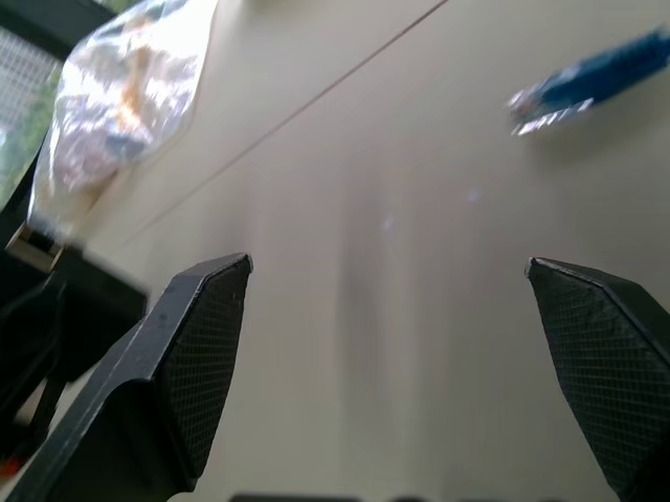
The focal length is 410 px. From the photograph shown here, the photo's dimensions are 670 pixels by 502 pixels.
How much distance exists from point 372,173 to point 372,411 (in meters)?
0.10

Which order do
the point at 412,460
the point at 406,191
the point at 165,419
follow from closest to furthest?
1. the point at 165,419
2. the point at 412,460
3. the point at 406,191

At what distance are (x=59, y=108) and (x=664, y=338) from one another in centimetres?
59.0

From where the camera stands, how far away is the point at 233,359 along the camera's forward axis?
8.8 cm

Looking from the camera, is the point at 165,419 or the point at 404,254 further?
the point at 404,254

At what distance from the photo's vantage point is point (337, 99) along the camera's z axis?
0.22 m

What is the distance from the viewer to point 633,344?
0.213 feet

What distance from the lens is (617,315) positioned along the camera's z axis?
0.07 meters

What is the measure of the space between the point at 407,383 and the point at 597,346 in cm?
6.7

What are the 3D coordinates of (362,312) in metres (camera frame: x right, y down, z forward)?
(0.013, 0.023, 0.156)

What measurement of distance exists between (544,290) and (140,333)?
3.24 inches

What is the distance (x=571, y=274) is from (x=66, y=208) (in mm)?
529

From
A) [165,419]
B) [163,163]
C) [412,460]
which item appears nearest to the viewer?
[165,419]

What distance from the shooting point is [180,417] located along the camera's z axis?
6.3 cm

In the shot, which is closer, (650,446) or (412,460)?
(650,446)

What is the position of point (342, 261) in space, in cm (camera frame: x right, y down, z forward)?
(0.6, 0.5, 17.2)

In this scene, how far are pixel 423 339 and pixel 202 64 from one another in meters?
0.36

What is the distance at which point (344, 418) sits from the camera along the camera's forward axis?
143 mm

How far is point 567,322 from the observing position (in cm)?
8.2

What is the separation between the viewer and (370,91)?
0.20m

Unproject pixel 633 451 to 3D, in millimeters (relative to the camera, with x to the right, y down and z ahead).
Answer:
(48, 32, 64)

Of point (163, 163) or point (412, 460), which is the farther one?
point (163, 163)

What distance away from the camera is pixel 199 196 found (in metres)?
0.30
